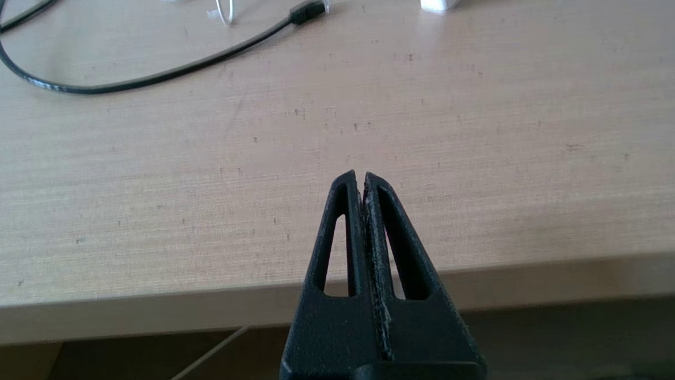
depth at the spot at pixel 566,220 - 17.2 centimetres
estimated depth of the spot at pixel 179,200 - 19.3 centimetres
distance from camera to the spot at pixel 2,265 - 17.2 centimetres
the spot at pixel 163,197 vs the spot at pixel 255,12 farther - the spot at pixel 255,12
